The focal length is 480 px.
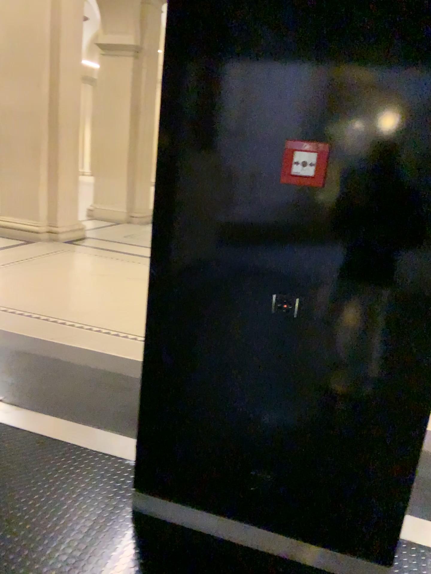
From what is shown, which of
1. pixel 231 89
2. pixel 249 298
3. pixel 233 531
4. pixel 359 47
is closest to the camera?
pixel 359 47

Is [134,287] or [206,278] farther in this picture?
[134,287]

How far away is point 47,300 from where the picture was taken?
14.1ft

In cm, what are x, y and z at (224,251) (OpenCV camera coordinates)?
(3, -10, 164)

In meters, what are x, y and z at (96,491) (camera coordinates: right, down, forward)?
(-0.51, 0.91, 2.06)

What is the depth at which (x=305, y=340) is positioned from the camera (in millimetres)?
1627

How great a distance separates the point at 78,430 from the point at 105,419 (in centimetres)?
17

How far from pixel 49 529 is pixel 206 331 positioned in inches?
39.1

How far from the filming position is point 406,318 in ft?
4.89

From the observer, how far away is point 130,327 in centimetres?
386

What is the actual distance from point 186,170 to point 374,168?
608mm

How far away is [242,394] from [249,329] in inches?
9.9

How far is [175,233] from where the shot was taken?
1686mm

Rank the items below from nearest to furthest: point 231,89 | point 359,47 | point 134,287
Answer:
point 359,47 < point 231,89 < point 134,287

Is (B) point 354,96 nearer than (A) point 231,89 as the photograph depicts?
Yes

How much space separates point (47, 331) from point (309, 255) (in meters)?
2.68

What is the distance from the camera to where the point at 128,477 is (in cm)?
216

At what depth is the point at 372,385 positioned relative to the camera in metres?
1.59

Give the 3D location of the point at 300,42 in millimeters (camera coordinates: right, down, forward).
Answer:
(257, -711, 1426)

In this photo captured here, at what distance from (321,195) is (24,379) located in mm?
2225

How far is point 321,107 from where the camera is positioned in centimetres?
145

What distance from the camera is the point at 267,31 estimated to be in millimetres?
1444

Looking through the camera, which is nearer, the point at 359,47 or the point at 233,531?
the point at 359,47
